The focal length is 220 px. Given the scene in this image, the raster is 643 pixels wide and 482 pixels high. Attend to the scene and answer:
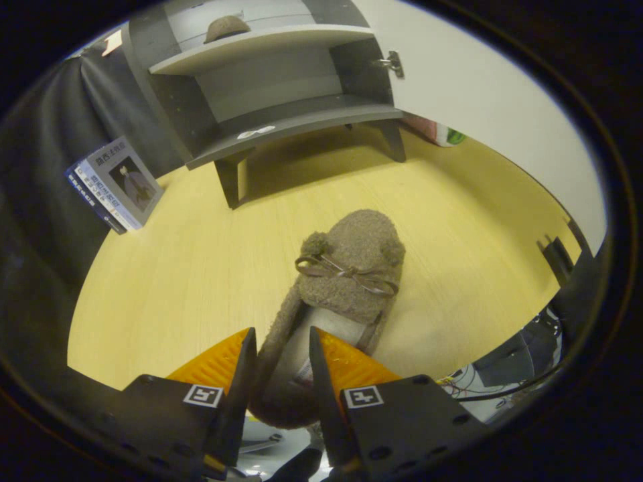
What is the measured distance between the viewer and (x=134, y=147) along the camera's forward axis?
1.576 ft

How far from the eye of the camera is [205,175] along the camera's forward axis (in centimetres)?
46.7

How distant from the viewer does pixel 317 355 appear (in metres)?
0.10

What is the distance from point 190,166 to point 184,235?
5.86 inches

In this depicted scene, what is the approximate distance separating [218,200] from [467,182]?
1.491 feet

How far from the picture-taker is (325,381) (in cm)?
7.9

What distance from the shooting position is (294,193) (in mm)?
342

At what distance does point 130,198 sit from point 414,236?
0.56 metres

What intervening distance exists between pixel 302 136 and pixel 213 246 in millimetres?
388

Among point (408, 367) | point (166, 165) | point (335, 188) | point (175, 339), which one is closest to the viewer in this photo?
point (408, 367)

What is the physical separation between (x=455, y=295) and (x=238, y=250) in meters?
0.27

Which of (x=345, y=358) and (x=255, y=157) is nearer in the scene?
(x=345, y=358)

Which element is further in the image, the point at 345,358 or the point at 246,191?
the point at 246,191

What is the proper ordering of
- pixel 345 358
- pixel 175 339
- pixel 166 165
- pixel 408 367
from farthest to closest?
pixel 166 165, pixel 175 339, pixel 408 367, pixel 345 358

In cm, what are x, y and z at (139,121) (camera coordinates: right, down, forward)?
(-56.8, -47.1, 41.9)

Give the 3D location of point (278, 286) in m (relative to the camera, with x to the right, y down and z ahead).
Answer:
(-0.047, 0.058, 0.238)

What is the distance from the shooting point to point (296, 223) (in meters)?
0.30

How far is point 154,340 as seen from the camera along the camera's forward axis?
200 mm

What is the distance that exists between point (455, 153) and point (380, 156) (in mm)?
175

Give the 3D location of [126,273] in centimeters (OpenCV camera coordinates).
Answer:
(-37.0, 6.8, 29.3)

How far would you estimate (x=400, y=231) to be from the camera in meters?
0.26

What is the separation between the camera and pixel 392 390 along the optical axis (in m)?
0.06
